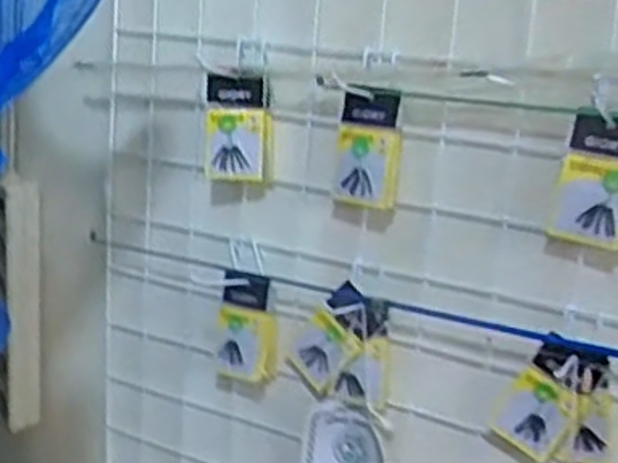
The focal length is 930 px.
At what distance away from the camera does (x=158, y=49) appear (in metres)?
0.839

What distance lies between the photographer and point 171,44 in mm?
830

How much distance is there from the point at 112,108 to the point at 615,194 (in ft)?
1.534

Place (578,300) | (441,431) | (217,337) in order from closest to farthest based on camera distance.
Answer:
(578,300), (441,431), (217,337)

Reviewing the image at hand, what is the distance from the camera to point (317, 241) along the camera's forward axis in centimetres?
80.0

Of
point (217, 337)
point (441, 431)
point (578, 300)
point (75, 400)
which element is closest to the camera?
point (578, 300)

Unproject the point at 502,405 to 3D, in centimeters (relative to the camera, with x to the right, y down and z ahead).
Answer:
(15.1, 13.6, 73.7)

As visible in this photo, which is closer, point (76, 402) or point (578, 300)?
point (578, 300)

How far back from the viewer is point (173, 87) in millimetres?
837

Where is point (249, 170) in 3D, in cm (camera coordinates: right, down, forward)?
(-5.1, -5.2, 78.5)

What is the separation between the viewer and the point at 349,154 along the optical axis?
0.753 m

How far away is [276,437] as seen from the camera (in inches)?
33.82

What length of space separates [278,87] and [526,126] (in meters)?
0.220

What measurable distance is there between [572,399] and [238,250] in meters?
0.313

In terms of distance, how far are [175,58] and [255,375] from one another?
0.293 m

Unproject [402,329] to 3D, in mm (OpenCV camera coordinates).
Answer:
(78, 82, 780)

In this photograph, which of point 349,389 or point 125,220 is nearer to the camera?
point 349,389

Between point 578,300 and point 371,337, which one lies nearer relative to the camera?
point 578,300

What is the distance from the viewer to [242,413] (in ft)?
2.874

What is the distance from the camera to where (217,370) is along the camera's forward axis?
0.876 m

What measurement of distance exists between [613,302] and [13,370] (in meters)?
0.612

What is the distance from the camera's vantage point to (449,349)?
0.755 metres

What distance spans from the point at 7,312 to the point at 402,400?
42.9cm
